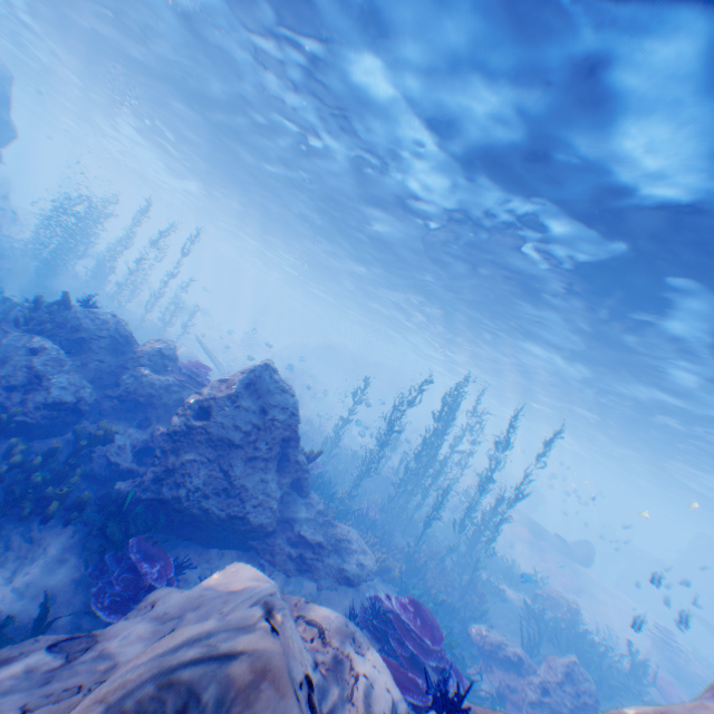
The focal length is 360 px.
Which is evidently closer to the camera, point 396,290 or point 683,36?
point 683,36

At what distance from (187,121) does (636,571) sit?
53.2m

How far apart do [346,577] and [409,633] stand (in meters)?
2.22

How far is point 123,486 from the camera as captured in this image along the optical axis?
752 centimetres

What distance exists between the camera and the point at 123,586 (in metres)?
5.90

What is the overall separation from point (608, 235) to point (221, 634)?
12387mm

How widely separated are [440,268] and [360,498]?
12366 mm

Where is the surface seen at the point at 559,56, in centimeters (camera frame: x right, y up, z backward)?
(384, 570, -677)

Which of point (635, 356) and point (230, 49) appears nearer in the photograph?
point (230, 49)

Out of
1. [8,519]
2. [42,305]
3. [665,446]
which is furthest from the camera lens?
[665,446]

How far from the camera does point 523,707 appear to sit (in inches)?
368

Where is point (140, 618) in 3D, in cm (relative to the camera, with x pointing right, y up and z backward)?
(-258, -311, -425)

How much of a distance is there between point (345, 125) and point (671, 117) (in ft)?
29.7

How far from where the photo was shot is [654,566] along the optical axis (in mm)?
36469

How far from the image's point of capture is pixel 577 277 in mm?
12734

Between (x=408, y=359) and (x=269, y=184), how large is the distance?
4020 centimetres

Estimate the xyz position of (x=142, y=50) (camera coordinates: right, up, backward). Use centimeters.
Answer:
(-916, 1307, -1523)

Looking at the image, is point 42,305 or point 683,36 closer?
point 683,36

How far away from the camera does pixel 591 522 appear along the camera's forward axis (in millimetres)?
46500

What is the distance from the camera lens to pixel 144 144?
28.4 meters

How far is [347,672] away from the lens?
4508 mm

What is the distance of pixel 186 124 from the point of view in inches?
782

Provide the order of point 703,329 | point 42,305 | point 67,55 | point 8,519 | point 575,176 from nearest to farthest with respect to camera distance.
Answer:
point 8,519 < point 575,176 < point 42,305 < point 703,329 < point 67,55
